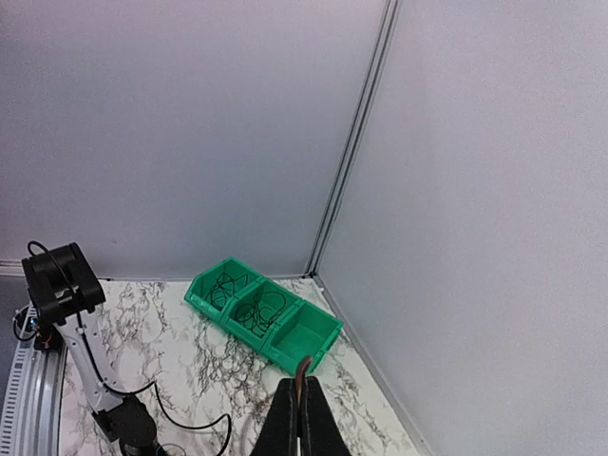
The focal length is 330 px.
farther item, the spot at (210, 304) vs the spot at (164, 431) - The spot at (210, 304)
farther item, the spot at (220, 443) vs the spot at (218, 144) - The spot at (218, 144)
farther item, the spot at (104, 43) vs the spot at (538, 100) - The spot at (104, 43)
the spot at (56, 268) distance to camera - 14.2 inches
